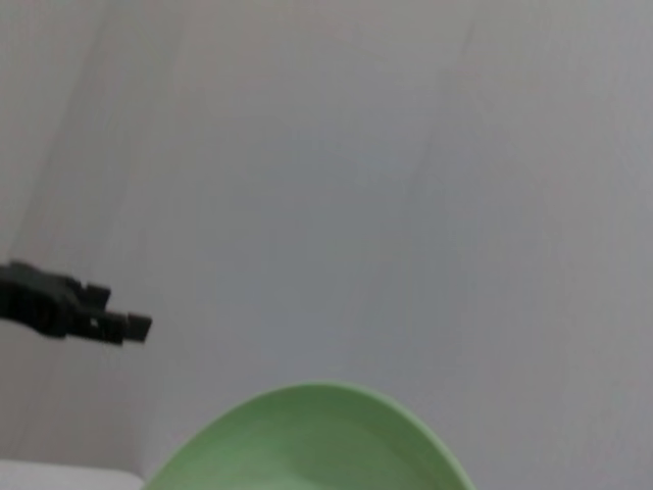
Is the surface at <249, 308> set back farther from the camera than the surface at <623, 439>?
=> Yes
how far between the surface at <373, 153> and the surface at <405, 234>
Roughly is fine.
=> ~9 cm
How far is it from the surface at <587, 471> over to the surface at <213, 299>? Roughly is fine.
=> ~47 cm
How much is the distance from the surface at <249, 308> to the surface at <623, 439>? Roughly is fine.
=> ~42 cm
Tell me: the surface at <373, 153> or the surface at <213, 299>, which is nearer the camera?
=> The surface at <373, 153>
